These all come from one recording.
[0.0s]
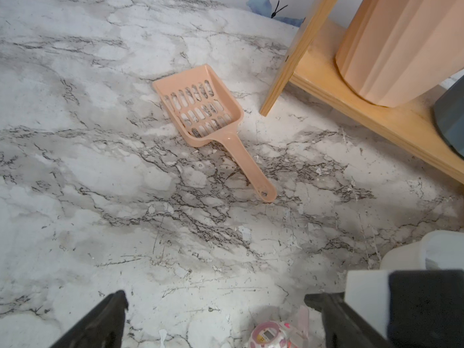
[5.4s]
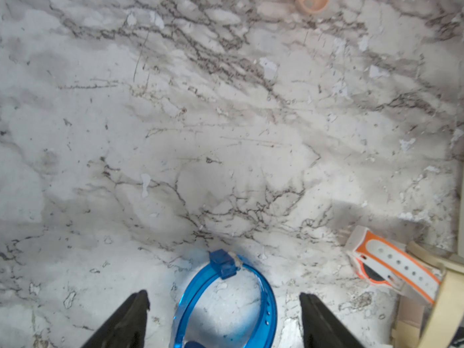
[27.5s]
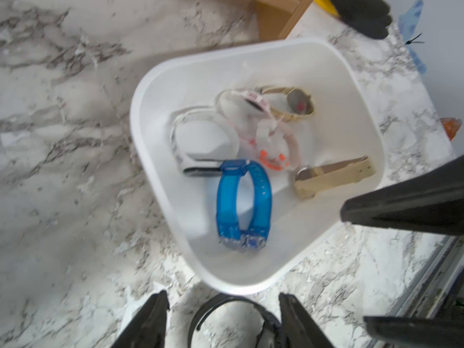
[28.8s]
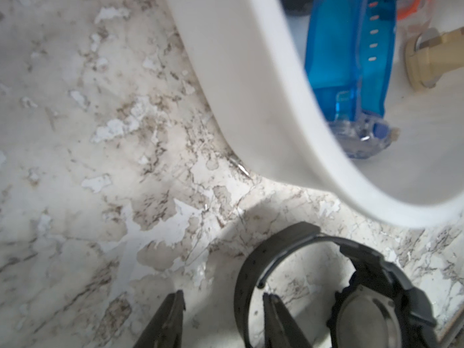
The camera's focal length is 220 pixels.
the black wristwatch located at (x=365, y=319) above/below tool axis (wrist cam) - 1.8 centimetres down
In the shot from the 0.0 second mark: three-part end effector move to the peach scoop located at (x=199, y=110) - 2.9 centimetres to the left, 2.9 centimetres up and 24.3 centimetres forward
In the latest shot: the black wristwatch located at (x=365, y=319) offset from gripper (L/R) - 7.0 centimetres to the right
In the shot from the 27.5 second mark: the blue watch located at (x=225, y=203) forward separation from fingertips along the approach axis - 9.5 centimetres
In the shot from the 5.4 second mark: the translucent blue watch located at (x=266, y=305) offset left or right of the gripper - 3.1 centimetres to the right
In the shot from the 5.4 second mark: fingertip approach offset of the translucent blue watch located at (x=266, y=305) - 3.8 centimetres
